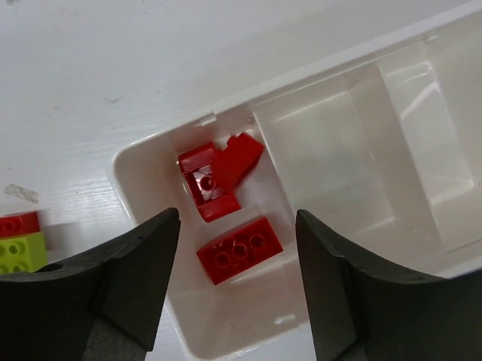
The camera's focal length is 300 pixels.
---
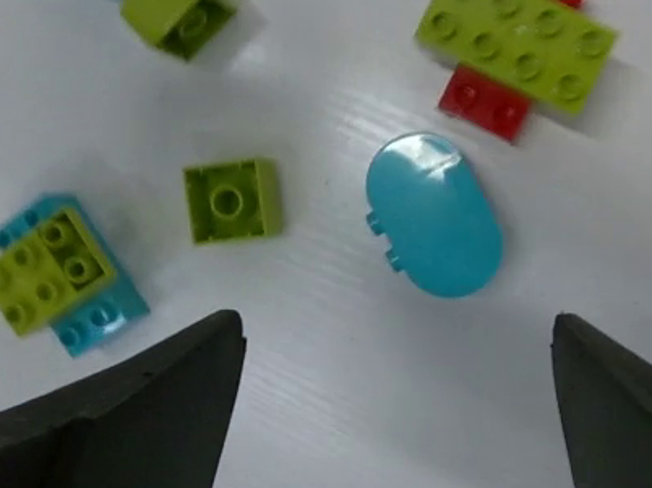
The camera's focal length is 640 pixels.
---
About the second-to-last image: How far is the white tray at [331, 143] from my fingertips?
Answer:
141 millimetres.
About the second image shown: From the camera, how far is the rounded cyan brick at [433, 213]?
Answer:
232 millimetres.
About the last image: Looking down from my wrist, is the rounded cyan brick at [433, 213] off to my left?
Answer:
No.
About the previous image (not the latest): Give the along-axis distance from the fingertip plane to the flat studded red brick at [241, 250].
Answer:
28 millimetres.
